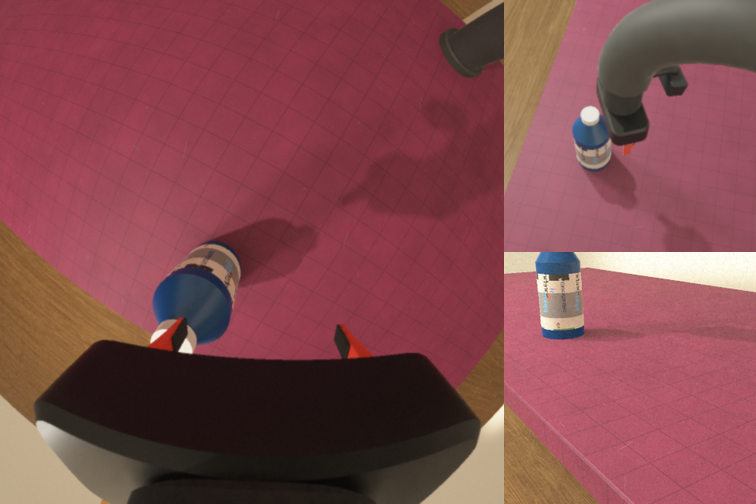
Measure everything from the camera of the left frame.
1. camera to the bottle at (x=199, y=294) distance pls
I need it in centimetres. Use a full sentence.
The camera is separated from the bottle at (x=199, y=294) by 18.4 cm.
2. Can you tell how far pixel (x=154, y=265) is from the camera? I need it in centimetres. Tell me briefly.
The camera is separated from pixel (x=154, y=265) by 31.9 cm.
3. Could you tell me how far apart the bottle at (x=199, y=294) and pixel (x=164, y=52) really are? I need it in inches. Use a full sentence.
In the real scene, the bottle at (x=199, y=294) and pixel (x=164, y=52) are separated by 12.3 in, point to point.
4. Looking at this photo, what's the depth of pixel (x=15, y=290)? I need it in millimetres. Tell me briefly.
From the lens, pixel (x=15, y=290) is about 1470 mm away.
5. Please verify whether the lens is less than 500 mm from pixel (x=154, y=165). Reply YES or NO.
YES
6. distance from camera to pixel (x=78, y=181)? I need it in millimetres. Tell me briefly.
Looking through the camera, pixel (x=78, y=181) is about 291 mm away.
